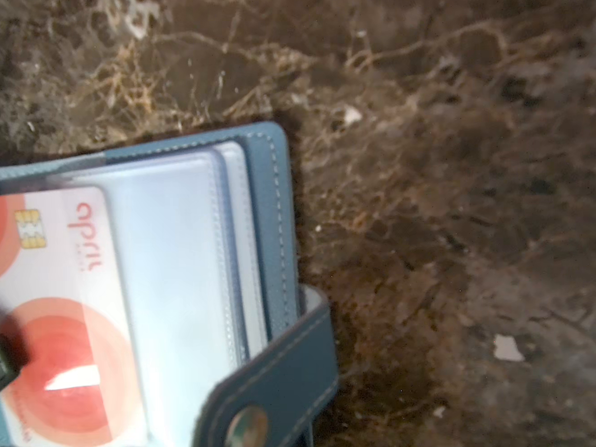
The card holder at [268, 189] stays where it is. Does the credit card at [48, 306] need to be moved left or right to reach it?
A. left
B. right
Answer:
B. right
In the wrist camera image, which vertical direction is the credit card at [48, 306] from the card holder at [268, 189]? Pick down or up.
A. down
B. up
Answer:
A. down
